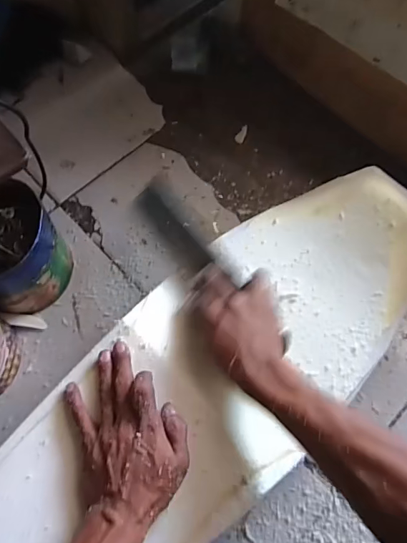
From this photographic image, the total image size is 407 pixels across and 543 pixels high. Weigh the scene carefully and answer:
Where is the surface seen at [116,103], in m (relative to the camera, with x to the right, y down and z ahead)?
(-0.172, -0.332, 0.786)

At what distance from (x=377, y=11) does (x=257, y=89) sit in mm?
271

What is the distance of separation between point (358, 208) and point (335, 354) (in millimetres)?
193

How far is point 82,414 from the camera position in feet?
1.483

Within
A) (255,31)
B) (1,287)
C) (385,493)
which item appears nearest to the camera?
(385,493)

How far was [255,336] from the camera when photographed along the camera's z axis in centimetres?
45.1

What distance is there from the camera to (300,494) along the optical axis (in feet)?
1.870

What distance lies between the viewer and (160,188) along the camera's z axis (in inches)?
24.46

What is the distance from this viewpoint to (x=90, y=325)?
2.072 ft

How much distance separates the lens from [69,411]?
46.5cm

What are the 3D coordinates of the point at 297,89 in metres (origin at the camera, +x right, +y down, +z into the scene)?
(0.182, -0.366, 0.812)

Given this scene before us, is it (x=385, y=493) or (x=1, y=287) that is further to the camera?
(x=1, y=287)

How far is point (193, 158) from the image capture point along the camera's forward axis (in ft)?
2.444

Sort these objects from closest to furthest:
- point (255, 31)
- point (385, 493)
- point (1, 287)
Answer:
point (385, 493) → point (1, 287) → point (255, 31)

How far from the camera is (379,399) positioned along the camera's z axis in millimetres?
610

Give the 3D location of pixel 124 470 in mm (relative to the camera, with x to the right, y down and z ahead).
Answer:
(-78, 188, 417)

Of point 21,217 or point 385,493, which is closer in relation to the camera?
point 385,493

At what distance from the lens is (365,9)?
24.20 inches

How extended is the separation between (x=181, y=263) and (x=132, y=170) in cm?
26.1

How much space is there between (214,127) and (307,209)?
0.978ft

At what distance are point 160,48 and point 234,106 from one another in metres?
0.198

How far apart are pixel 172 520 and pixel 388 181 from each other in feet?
1.614
